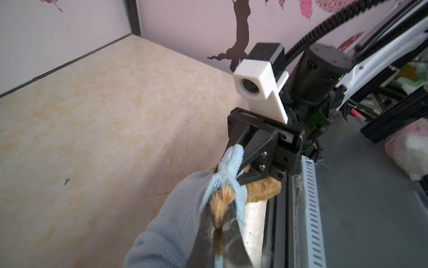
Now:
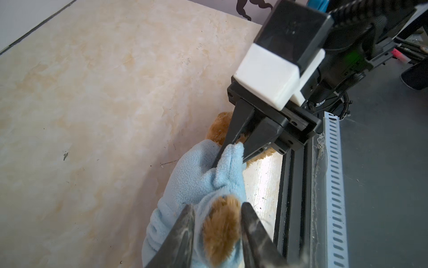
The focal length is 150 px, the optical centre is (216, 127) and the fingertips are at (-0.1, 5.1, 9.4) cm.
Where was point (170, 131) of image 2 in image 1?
[169, 163]
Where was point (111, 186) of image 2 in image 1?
[107, 214]
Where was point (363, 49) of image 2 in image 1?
[322, 111]
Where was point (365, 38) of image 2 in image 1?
[324, 103]
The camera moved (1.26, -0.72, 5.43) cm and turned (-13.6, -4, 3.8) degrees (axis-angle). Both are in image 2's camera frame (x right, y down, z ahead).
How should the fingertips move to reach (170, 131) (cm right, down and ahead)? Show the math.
In image 1: (169, 163)
Lens distortion: small, but non-square pixels can throw off triangulation
Estimated depth ≈ 32.5 cm
Right of the camera ≈ -9.9 cm
Down from the camera ≈ 0.7 cm
From the fingertips = (right, down, depth) - fingertips = (-9.9, 0.7, 32.5) - (-0.1, 5.1, 9.4) = (-9.8, -4.4, 23.1) cm
Between the fingers? no
